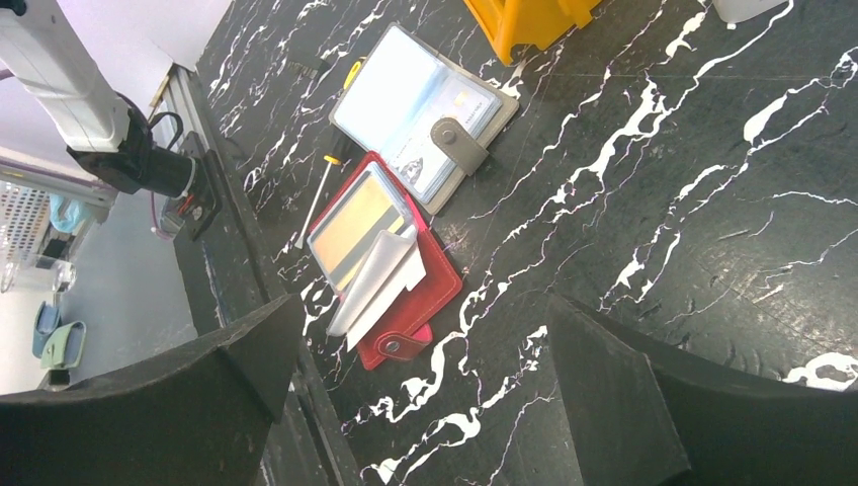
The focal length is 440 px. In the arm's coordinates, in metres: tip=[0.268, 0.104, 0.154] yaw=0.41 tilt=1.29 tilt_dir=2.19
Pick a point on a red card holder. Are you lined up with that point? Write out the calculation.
Red card holder: pixel (398, 338)
Where the gripper would land if lowered straight down: (557, 342)
Offset right in the image ≈ -0.094 m
Offset up in the image ≈ 0.007 m
Image right, in the arm's axes = (cos(yaw), sin(yaw)) = (cos(0.41), sin(0.41)) = (0.917, 0.399)
Image up, in the arm's axes = (-sin(yaw), cos(yaw)) = (-0.399, 0.917)
Move = offset right × image right + offset up × image up = -0.094 × (0.917, 0.399) + 0.007 × (-0.399, 0.917) = (-0.089, -0.031) m
Goal = tip + move = (0.268, 0.104) + (-0.089, -0.031) = (0.179, 0.073) m
Distance to move = √((-0.089)² + (-0.031)²) = 0.094 m
Lined up (within 0.02 m)? 0.094 ≥ 0.02, so no
